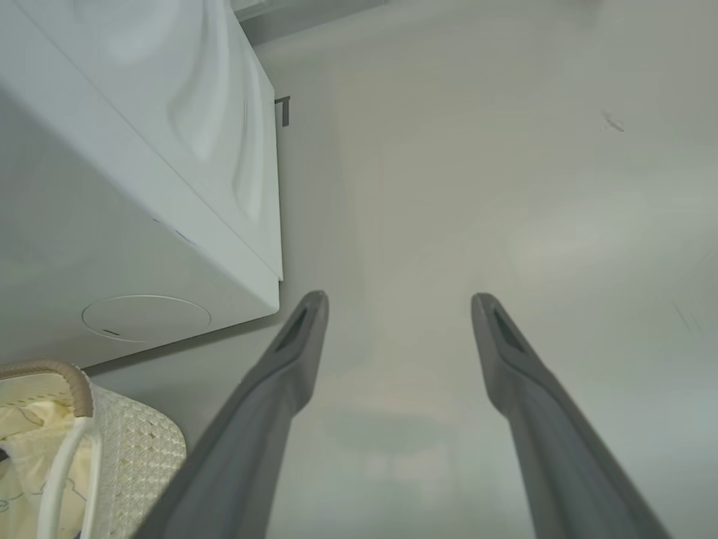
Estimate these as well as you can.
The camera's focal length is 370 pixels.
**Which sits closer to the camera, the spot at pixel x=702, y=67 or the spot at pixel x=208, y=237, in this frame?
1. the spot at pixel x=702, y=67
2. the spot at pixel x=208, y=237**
2

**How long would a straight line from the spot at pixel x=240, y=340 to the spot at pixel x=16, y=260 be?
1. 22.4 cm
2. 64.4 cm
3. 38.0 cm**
1

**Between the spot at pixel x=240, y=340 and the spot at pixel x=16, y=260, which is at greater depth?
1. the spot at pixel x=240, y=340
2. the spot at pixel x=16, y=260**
1

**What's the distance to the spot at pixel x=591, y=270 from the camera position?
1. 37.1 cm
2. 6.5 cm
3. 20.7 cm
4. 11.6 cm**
1

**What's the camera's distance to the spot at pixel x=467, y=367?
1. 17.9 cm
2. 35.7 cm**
2

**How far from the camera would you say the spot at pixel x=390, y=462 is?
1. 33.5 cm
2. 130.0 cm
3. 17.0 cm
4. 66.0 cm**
1

